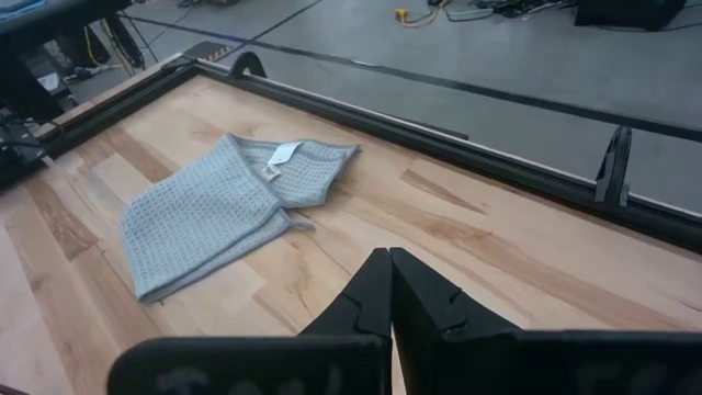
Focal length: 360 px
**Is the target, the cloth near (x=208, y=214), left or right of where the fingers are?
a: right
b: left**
b

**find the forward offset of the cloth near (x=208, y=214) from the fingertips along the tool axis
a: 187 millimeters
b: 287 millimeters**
b

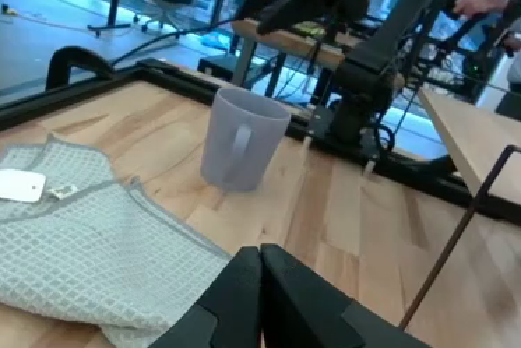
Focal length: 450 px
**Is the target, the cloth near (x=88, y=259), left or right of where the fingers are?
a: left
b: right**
a

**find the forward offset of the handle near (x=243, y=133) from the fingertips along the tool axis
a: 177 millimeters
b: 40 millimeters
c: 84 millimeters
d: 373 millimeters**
d

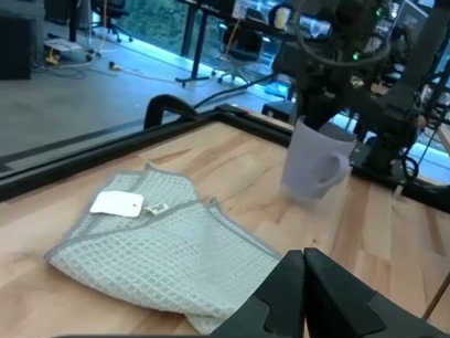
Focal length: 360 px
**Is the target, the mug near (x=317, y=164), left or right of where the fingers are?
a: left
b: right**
b

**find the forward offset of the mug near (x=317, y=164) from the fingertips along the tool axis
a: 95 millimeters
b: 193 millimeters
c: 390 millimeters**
c

